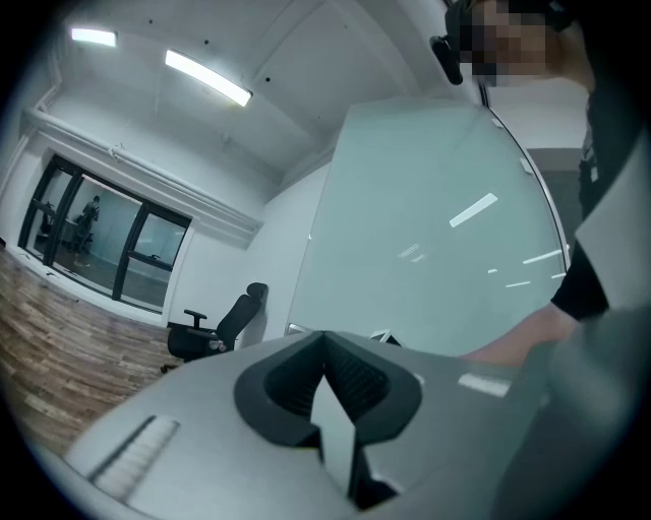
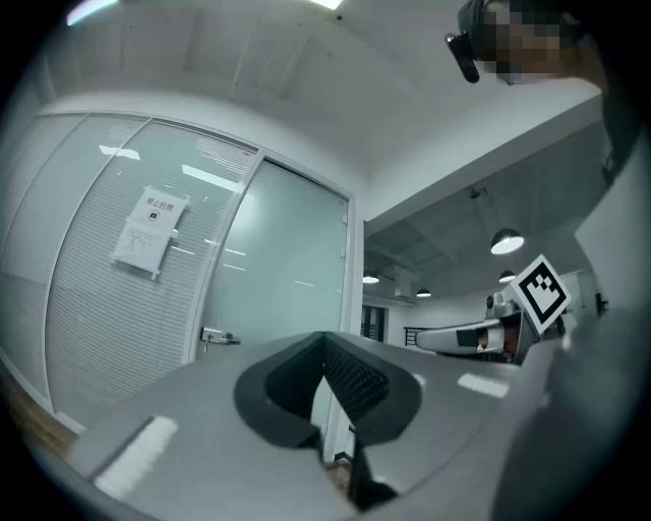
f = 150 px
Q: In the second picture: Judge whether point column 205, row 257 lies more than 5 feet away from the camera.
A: no
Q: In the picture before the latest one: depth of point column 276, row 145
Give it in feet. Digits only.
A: 7.4
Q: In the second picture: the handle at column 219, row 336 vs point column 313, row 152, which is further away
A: point column 313, row 152
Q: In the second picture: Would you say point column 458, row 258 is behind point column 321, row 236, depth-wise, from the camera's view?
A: yes
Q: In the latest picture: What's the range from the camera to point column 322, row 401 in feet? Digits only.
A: 2.5
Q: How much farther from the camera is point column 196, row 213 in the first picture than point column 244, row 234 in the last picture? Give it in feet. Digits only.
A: 3.8
